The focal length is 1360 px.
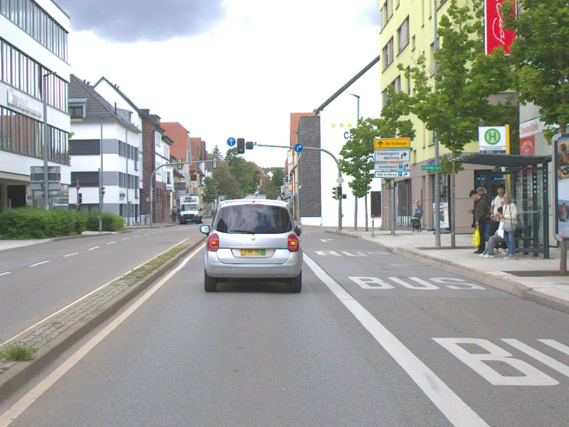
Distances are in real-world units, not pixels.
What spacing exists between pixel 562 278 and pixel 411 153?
3521cm

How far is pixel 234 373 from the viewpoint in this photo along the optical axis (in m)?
12.1

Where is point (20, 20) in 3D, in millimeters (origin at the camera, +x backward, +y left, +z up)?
(-75450, 14641, 10627)

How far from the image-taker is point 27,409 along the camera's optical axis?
985 centimetres

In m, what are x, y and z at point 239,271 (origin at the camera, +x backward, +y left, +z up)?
(-21.98, 0.73, -0.93)

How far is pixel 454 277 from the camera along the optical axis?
28051 millimetres

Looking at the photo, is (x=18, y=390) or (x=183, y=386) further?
(x=183, y=386)

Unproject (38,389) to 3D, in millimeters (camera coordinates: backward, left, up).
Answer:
(-10840, 1964, -1394)

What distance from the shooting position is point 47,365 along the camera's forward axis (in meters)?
11.7

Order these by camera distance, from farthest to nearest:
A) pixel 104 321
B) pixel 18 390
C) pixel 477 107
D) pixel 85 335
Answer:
pixel 477 107 > pixel 104 321 > pixel 85 335 > pixel 18 390

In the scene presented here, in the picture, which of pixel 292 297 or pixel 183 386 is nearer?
pixel 183 386

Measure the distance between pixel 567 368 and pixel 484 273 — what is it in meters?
14.7

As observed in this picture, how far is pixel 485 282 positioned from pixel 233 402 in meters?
16.5

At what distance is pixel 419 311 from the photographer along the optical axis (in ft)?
63.4

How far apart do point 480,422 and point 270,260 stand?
41.2ft

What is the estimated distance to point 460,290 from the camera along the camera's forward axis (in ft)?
78.9

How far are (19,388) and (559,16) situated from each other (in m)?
17.5

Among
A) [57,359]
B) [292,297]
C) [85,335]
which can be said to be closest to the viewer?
[57,359]

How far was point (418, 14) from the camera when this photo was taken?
254 feet

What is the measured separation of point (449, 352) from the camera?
14071 mm

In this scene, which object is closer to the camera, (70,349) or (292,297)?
(70,349)

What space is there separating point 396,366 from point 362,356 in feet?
2.92

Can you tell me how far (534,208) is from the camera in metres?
34.2
